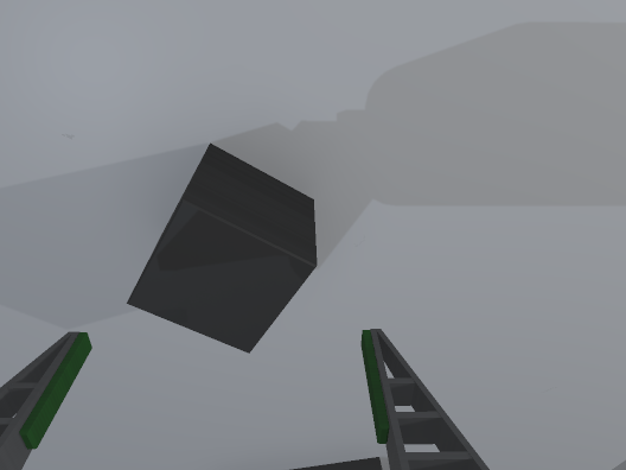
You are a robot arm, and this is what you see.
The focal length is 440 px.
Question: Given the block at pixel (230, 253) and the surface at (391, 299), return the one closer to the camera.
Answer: block at pixel (230, 253)

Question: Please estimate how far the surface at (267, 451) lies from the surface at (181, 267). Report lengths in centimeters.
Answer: 20.0

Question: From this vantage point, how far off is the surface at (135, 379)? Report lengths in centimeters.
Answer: 26.1

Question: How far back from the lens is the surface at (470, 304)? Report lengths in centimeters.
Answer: 23.5

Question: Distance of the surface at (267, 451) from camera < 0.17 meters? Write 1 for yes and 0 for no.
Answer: 0

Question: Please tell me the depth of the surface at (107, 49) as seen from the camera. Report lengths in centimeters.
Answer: 16.3

